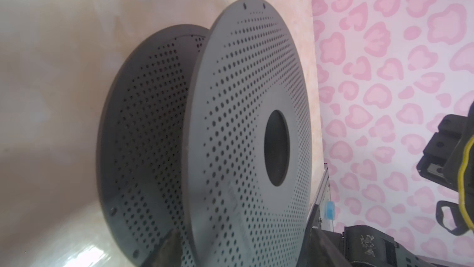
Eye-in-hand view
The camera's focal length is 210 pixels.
Distance from the claw tips to the grey perforated reel at (x=139, y=158) is estimated at 3.0 inches.
